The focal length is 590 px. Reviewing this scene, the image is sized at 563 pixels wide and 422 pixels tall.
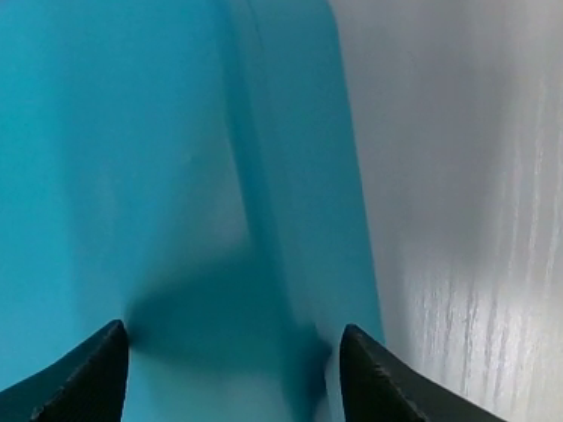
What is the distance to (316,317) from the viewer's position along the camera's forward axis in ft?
0.429

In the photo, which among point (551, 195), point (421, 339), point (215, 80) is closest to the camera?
point (215, 80)

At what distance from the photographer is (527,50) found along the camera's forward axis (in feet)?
0.502

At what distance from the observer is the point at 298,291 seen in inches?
4.86

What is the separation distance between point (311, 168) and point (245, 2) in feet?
0.129

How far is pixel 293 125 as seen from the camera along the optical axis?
13.1 cm

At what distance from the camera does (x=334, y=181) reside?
0.502 ft

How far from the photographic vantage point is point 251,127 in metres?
0.115

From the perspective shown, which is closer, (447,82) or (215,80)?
(215,80)

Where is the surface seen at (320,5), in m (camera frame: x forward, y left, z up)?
(0.161, -0.010, 0.054)

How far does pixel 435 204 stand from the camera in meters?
0.171

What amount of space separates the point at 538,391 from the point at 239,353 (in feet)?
0.322

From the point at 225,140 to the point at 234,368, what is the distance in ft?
0.164

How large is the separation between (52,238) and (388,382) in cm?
8.7

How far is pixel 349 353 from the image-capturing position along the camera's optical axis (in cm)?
13.5

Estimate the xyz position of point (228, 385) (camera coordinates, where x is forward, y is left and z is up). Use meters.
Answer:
(0.130, 0.012, -0.039)

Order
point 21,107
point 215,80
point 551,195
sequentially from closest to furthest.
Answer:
point 215,80, point 21,107, point 551,195

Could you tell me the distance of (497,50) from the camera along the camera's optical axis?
0.155 m

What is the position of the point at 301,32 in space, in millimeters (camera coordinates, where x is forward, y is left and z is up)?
(141, -4, 41)

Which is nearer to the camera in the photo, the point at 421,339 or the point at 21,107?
the point at 21,107

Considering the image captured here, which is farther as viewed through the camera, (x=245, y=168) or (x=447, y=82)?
(x=447, y=82)
